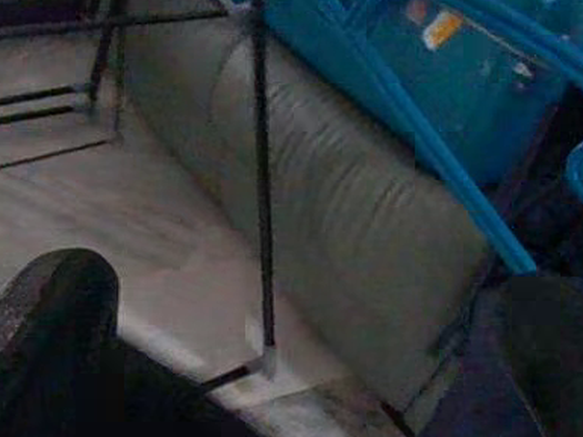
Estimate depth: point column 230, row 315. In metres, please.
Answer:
Close to 0.957 m.
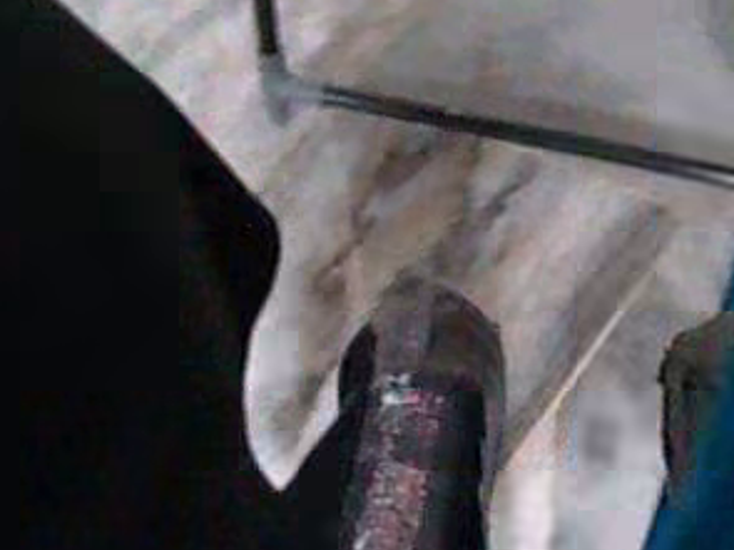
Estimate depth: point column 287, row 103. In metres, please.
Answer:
Close to 0.881 m.
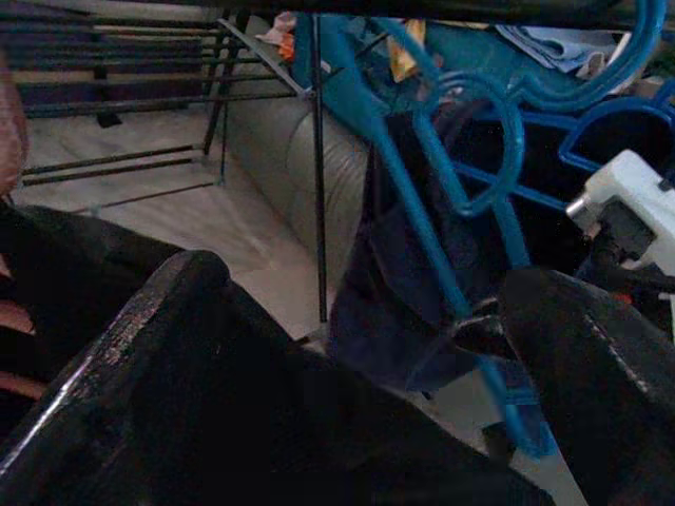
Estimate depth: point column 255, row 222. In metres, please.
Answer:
Close to 1.107 m.
